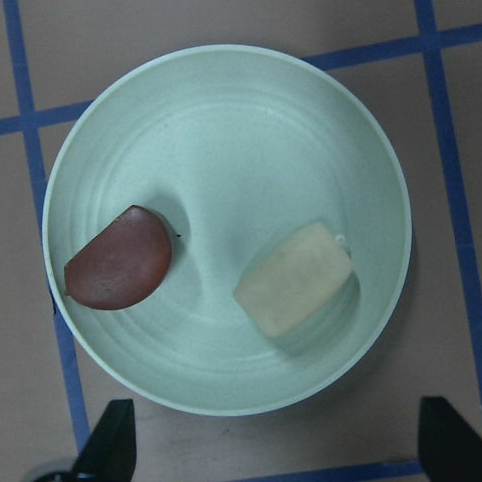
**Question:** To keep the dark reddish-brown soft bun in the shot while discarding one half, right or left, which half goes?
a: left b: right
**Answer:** b

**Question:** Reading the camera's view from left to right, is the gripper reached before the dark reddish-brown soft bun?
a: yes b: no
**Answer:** b

